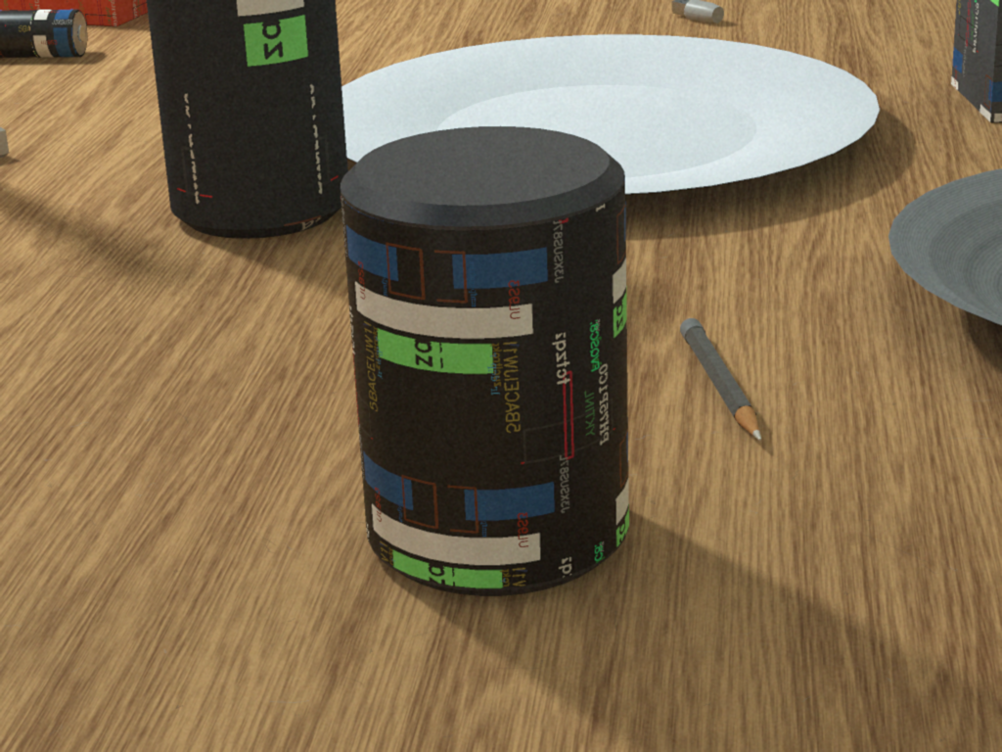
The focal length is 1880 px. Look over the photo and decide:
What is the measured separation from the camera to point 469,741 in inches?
17.43

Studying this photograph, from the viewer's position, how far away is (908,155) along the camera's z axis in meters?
0.832

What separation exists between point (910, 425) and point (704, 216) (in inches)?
8.04

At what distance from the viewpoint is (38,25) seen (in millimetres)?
1032

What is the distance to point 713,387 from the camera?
0.618 m

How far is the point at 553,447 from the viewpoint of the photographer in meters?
0.484

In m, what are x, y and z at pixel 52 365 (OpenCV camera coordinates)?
(-0.156, -0.004, 0.655)

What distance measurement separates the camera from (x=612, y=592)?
1.647 ft

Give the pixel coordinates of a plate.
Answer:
(626, 103)

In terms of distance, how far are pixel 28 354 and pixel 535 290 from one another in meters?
0.266

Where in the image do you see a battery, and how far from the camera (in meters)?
(42, 33), 1.032 meters

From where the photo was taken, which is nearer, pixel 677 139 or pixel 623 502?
pixel 623 502

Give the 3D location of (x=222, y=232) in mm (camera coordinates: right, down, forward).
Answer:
(-113, -58, 763)

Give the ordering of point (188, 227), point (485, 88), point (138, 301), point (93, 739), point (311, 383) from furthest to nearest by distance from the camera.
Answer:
point (485, 88) > point (188, 227) > point (138, 301) > point (311, 383) > point (93, 739)

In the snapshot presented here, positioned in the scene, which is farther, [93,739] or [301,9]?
[301,9]

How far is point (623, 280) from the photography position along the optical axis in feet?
1.611

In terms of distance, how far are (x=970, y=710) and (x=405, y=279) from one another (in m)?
0.171

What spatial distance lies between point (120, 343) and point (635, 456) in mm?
205

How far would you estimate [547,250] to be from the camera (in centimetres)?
46.2
